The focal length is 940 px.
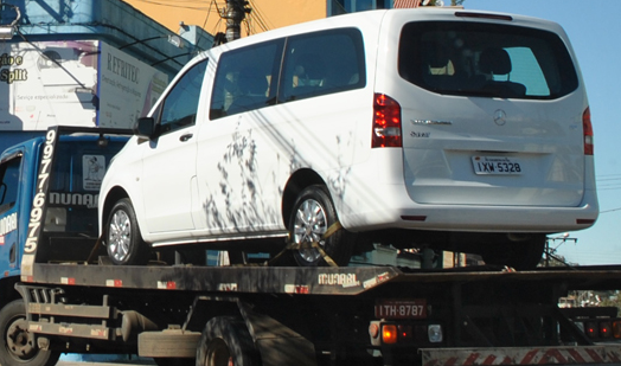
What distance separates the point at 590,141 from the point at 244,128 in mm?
2544

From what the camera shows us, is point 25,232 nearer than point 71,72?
Yes

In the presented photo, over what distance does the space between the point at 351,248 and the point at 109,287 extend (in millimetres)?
2963

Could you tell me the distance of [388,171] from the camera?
591 centimetres

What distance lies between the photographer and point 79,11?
17.2m

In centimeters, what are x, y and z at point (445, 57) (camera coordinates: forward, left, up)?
(630, -90, 84)

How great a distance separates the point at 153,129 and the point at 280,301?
8.04 feet

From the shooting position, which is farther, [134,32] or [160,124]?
[134,32]

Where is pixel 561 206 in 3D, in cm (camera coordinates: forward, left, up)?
(627, -167, -16)

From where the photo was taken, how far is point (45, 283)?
9.43 m

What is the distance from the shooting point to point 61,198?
10.3 m

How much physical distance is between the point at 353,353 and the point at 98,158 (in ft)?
16.9

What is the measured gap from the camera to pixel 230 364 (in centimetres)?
680

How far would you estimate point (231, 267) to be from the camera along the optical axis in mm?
6774

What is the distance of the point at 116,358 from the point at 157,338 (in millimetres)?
7317

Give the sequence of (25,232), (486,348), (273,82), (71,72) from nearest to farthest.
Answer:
1. (486,348)
2. (273,82)
3. (25,232)
4. (71,72)

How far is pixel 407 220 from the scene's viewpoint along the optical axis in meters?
5.86

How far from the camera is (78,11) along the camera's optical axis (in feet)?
56.5

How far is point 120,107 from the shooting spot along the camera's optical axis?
17.6m

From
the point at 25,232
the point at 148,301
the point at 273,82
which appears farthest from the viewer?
the point at 25,232

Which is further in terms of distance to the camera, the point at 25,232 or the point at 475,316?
the point at 25,232

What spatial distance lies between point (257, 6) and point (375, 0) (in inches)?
198

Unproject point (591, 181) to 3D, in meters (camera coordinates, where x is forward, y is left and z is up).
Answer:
(6.46, -1.94, 0.01)
